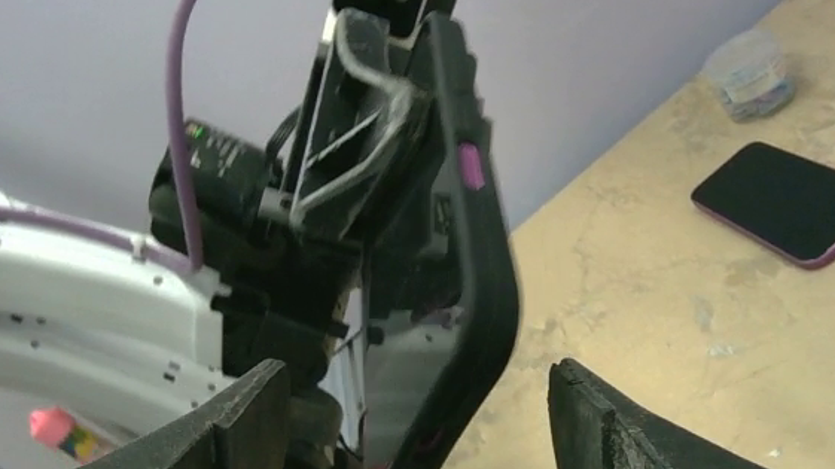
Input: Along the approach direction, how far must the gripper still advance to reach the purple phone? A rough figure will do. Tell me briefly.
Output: About 25 cm, forward only.
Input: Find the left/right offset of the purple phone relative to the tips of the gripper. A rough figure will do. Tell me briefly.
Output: Maybe 26 cm right.
